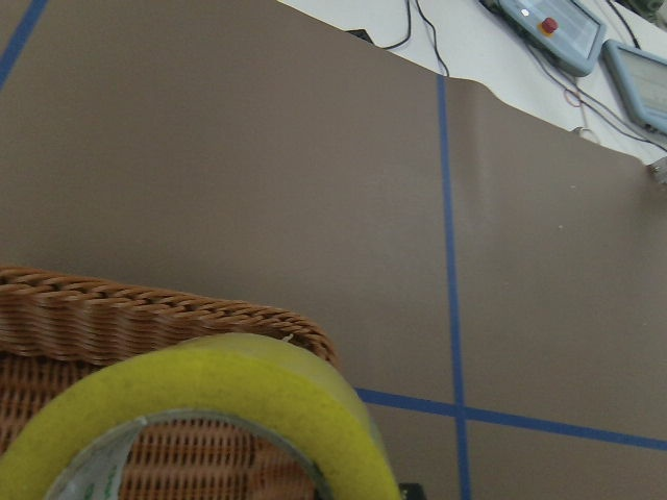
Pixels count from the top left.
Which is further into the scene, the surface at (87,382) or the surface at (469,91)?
the surface at (469,91)
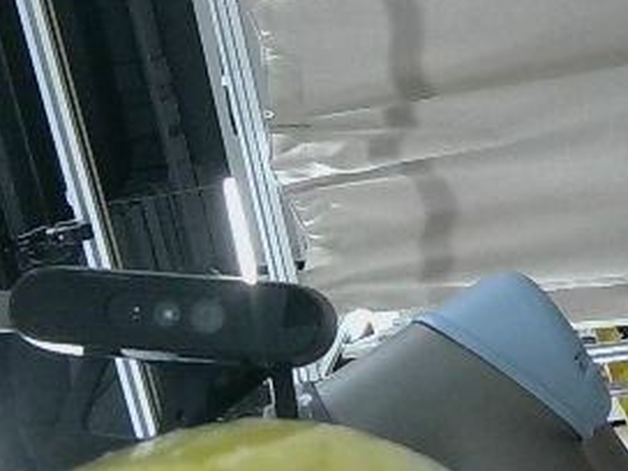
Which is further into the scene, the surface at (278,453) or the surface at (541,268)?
the surface at (541,268)
